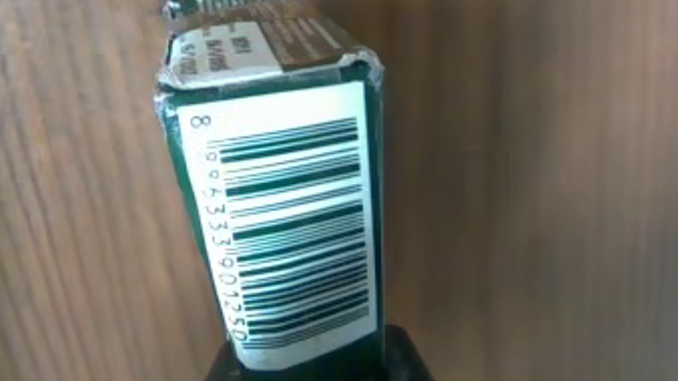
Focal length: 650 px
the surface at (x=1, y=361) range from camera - 0.130 m
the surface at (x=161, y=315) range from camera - 0.142 m
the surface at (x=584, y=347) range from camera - 0.202 m
